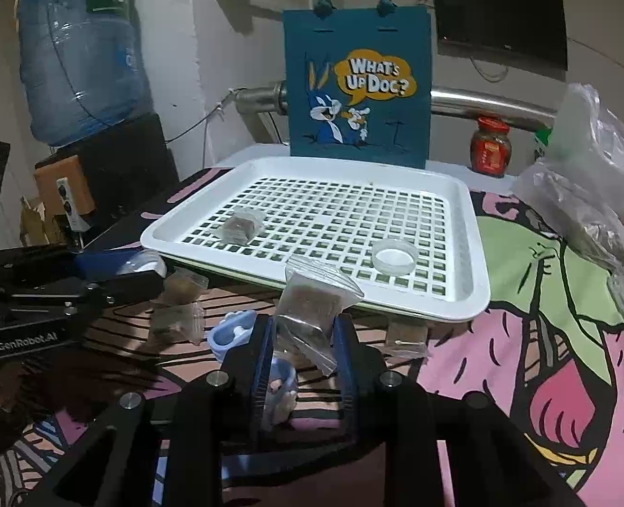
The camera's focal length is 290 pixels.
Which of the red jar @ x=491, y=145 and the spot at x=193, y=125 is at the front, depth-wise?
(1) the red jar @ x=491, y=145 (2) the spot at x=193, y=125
1
